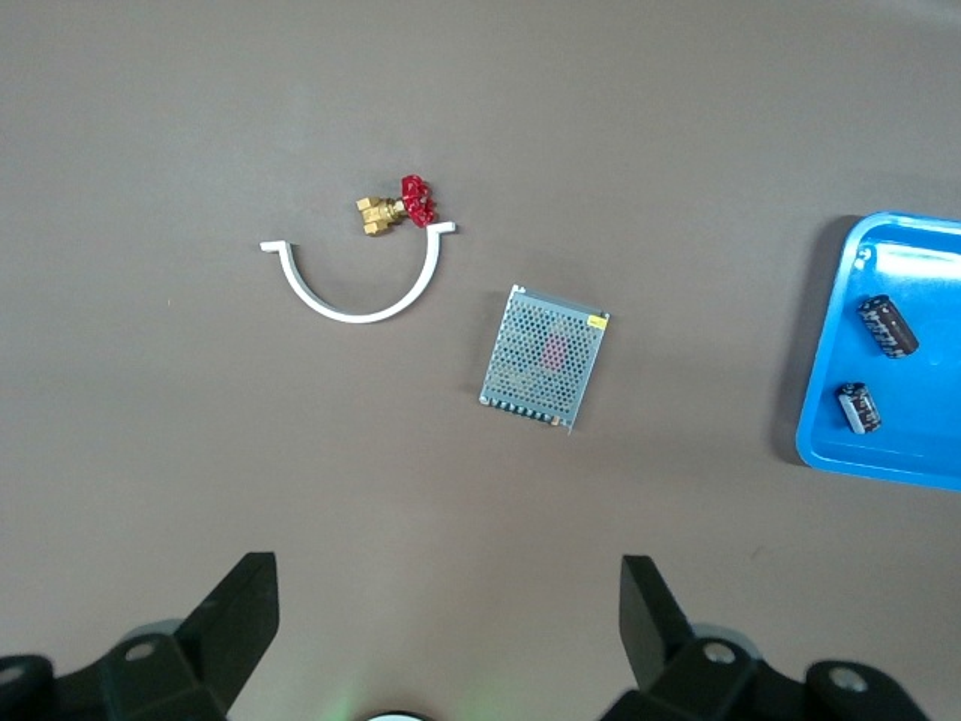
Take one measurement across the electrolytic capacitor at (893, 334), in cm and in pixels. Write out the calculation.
True size ≈ 6.5 cm
Edge pixels: (870, 299), (906, 354)
Size in pixels = √((906 - 870)² + (354 - 299)²) = 66 px
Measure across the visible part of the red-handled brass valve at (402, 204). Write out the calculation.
True size ≈ 7.0 cm
Edge pixels: (363, 217), (429, 196)
Size in pixels = √((429 - 363)² + (217 - 196)²) = 69 px
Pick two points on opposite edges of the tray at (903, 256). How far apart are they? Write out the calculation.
True size ≈ 26.4 cm
Edge pixels: (876, 478), (912, 216)
Size in pixels = √((912 - 876)² + (478 - 216)²) = 264 px
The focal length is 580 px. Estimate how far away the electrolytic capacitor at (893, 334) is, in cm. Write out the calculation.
Depth = focal length × true size / size in pixels = 580 × 6.5 / 66 = 57.1 cm
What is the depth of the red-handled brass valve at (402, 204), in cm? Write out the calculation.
Depth = focal length × true size / size in pixels = 580 × 7.0 / 69 = 58.8 cm
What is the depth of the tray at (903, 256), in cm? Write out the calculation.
Depth = focal length × true size / size in pixels = 580 × 26.4 / 264 = 58.0 cm
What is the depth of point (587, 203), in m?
0.591
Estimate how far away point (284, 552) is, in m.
0.670
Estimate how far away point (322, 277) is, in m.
0.616
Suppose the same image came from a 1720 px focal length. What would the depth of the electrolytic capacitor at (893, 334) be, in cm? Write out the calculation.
Depth = focal length × true size / size in pixels = 1720 × 6.5 / 66 = 169.4 cm
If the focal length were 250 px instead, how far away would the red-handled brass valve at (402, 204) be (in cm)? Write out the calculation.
Depth = focal length × true size / size in pixels = 250 × 7.0 / 69 = 25.4 cm
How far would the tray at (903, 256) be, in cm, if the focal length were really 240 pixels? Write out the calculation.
Depth = focal length × true size / size in pixels = 240 × 26.4 / 264 = 24.0 cm
